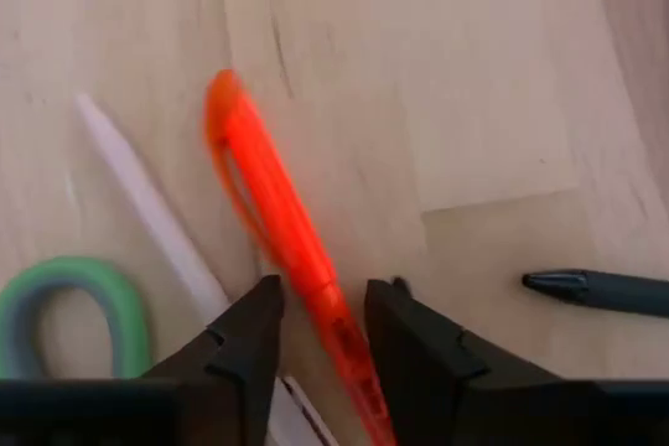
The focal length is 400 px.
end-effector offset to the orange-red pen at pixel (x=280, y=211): 0.5 inches left, 1.0 inches up and 0.1 inches back
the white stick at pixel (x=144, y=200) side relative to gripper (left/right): left
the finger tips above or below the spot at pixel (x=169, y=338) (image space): above
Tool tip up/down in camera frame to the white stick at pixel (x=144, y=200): up
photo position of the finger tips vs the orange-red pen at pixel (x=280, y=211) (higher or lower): lower
